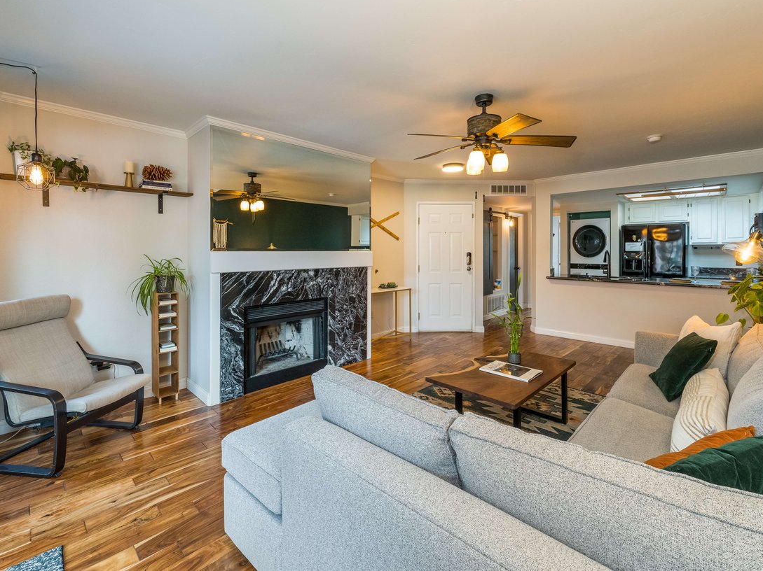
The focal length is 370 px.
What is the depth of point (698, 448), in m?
1.130
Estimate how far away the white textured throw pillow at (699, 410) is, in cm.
159.8
